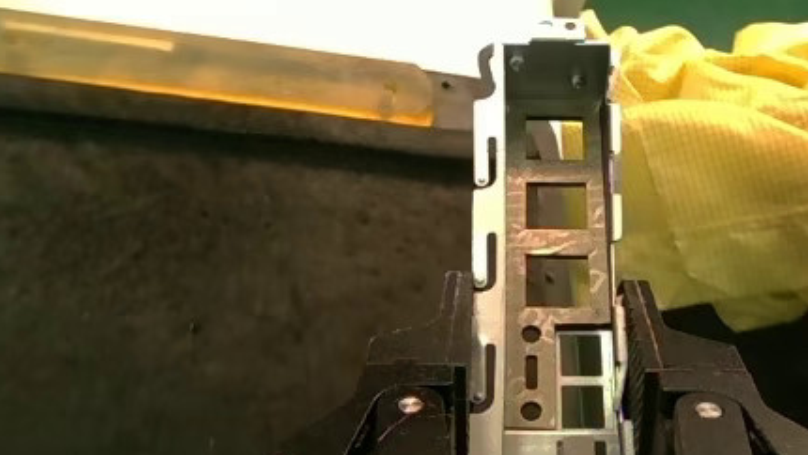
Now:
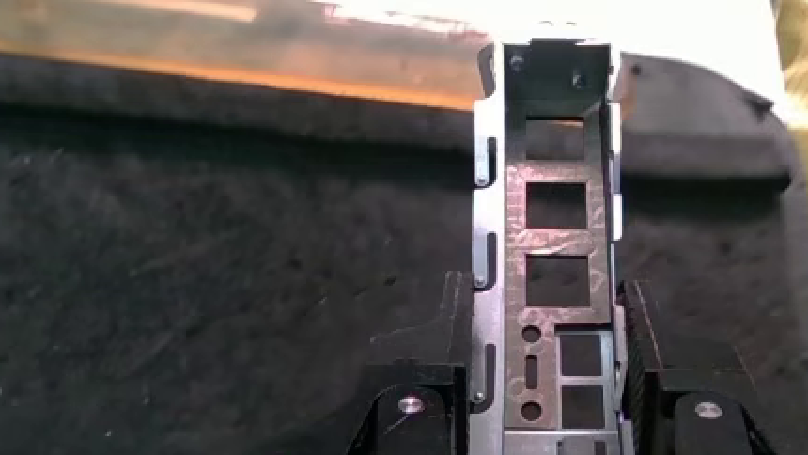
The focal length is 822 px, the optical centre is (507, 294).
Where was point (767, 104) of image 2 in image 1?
hidden
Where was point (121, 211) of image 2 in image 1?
[86, 179]
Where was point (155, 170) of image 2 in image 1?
[107, 152]
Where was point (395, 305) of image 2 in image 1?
[271, 239]
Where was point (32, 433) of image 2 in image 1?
[37, 315]
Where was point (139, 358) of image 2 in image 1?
[103, 271]
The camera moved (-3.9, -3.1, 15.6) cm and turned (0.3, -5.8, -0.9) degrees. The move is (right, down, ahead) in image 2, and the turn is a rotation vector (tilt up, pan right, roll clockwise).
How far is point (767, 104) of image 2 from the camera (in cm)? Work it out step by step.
Match in image 1: hidden, so can't triangulate
Depth ≈ 34.9 cm
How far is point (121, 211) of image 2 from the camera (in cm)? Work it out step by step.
Match in image 1: (86, 179)
Lens distortion: small
With the camera's turn undone = (86, 179) rotated by (-0.3, 5.8, 0.9) degrees = (188, 183)
Parallax in x = 188 − 121 = 67 px
Pixels from centre = 188 − 507 = -319 px
Depth = (focal length × move right − pixels from centre × move ahead) / parallax = (822 × (-3.9) − (-319) × 15.6) / 67 = (-3205.8 − (-4976.4)) / 67 = 1770.6 / 67 = 26.4 cm
